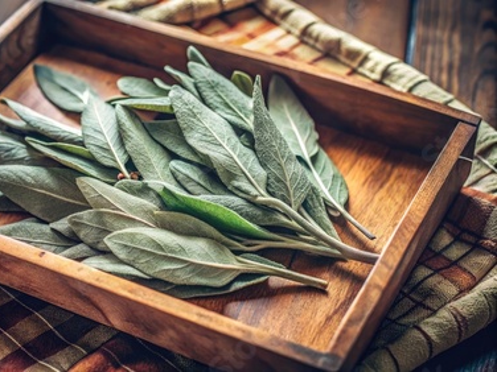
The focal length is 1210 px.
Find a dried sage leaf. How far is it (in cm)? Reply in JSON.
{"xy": [278, 157], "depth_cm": 54.1}
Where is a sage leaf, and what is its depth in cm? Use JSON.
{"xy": [187, 259], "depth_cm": 51.2}
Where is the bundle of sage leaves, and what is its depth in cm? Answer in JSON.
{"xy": [163, 181], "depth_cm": 54.3}
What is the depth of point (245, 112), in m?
0.57
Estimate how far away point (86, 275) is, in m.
0.50
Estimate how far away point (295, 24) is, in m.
0.68
